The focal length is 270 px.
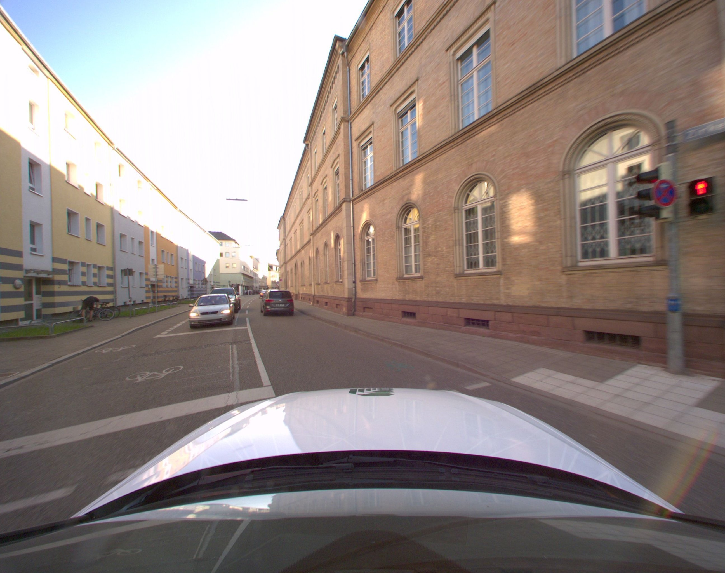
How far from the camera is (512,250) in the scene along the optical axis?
22.7 ft

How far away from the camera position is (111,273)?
19.3 m

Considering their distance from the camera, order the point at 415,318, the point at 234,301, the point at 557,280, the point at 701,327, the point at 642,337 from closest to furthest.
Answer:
the point at 701,327, the point at 642,337, the point at 557,280, the point at 415,318, the point at 234,301

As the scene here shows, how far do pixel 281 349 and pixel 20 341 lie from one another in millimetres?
9514

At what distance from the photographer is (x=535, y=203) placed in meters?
6.41

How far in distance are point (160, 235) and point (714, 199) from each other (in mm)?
38875

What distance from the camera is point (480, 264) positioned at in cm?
796

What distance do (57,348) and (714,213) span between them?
15.5 meters

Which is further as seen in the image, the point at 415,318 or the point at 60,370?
the point at 415,318

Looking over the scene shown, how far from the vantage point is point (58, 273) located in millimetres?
12808

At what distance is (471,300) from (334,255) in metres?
10.1

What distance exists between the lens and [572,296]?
5825 millimetres

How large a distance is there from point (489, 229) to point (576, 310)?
2.95 meters

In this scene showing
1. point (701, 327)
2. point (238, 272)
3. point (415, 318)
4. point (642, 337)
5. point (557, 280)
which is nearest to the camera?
point (701, 327)

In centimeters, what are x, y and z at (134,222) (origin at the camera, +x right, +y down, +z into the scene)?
(-2009, -529, 2343)

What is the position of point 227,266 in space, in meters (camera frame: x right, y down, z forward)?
(-39.92, -5.15, 77.51)

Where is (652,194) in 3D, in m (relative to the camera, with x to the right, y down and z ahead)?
(4.26, -1.33, 4.06)

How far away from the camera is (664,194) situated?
4.09 m

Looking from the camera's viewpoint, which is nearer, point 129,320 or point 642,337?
point 642,337

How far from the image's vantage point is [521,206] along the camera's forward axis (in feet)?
21.9

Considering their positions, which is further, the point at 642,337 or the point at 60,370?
the point at 60,370

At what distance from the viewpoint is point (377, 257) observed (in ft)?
40.1

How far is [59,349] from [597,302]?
46.2 feet
